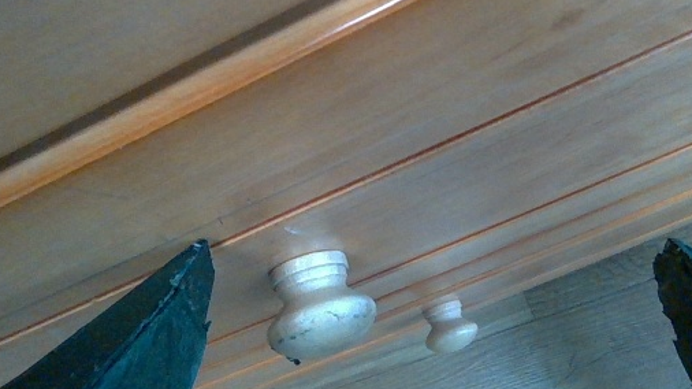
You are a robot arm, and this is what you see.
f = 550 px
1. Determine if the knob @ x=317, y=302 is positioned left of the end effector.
yes
